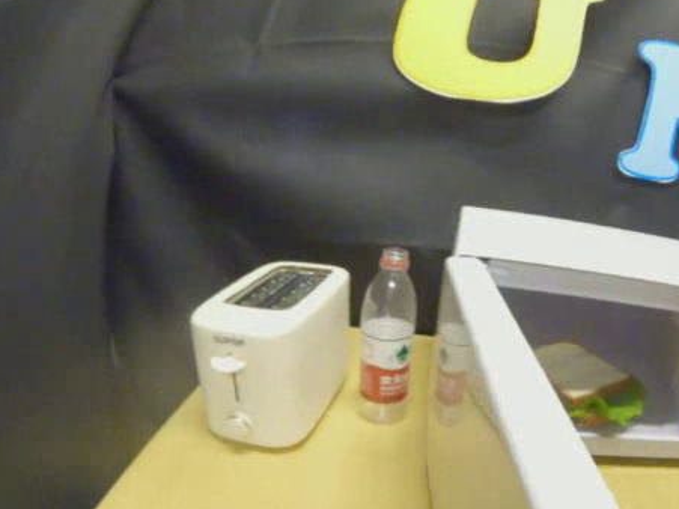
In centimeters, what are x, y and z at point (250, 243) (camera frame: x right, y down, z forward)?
(-16.4, -2.9, 87.7)

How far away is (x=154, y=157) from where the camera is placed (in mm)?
867

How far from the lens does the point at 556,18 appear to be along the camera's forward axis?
0.689m

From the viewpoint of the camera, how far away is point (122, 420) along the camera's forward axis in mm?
991

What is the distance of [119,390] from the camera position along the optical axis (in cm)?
98.6

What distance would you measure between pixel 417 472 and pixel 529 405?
1.155 ft

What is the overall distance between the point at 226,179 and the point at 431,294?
43.8cm

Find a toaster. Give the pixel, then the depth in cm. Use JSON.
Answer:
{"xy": [271, 351], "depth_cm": 49.1}

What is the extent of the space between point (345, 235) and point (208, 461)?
471 millimetres

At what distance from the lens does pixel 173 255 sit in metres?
0.922

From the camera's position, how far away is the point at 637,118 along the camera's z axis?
2.278ft

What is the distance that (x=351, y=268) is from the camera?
0.850 m

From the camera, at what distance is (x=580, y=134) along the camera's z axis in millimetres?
728

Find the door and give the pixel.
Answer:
(545, 448)

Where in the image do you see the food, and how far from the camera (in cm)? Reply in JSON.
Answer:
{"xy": [602, 399], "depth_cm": 49.7}

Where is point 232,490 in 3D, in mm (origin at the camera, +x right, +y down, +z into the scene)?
(-136, 275, 465)

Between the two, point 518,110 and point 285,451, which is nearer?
point 285,451

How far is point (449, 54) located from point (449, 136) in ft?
0.539

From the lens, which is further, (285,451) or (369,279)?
(369,279)

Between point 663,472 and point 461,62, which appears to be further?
point 461,62

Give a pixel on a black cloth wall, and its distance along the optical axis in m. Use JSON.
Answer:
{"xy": [199, 116], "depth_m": 0.828}
